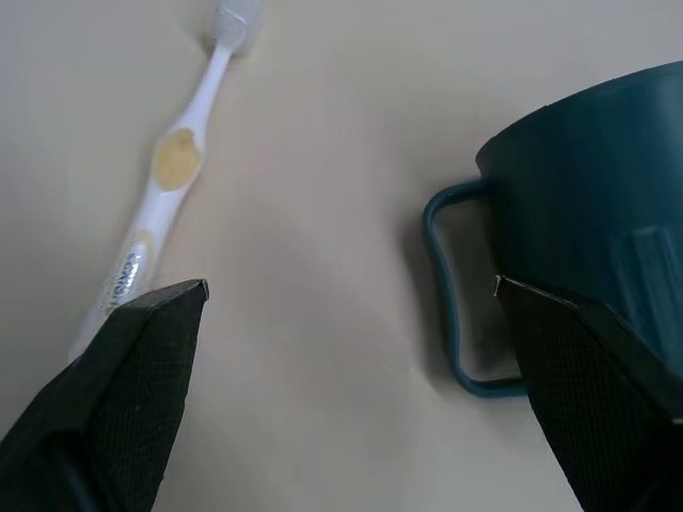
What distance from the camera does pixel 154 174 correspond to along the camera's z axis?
0.15 meters

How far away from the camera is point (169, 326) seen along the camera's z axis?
77 millimetres

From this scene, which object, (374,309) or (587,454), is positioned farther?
(374,309)

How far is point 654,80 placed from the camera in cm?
11.2

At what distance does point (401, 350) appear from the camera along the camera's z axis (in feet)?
0.52

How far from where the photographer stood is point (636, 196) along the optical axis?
0.360 feet

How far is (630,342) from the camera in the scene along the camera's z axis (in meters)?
0.06

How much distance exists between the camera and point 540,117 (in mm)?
125

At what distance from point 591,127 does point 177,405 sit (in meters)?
0.13

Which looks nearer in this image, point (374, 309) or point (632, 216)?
point (632, 216)

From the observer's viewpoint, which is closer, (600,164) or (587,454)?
(587,454)

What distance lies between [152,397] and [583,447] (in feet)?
0.23

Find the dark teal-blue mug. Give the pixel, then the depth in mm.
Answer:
(599, 192), 115 mm

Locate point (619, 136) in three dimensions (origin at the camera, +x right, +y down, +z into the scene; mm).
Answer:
(77, -33, 113)

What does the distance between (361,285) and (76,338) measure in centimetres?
10.1

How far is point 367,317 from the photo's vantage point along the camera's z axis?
0.16m

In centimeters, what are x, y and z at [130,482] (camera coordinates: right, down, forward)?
(-3.1, 3.4, 6.3)

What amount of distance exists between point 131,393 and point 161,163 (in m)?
0.11
